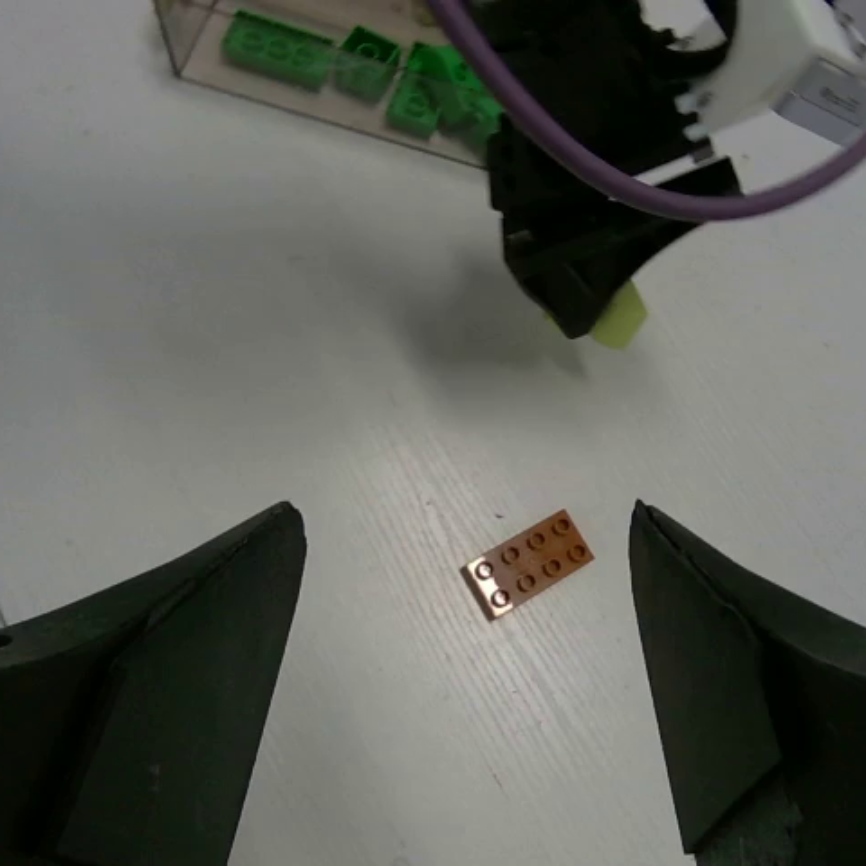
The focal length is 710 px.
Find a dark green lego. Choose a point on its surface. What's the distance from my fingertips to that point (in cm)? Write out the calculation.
Where the fingertips would meet: at (464, 522), depth ≈ 14.9 cm
Dark green lego: at (284, 53), depth ≈ 43.3 cm
Ahead = object depth − fingertip depth = 43.3 − 14.9 = 28.4 cm
Right of the fingertips ≈ -12.4 cm
Down from the fingertips ≈ -25.8 cm
Distance = √(ahead² + right² + down²) = √(28.4² + (-12.4)² + (-25.8)²) = 40.3 cm
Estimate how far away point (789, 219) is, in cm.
49.8
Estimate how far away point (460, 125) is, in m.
0.445
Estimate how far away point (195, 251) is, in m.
0.398
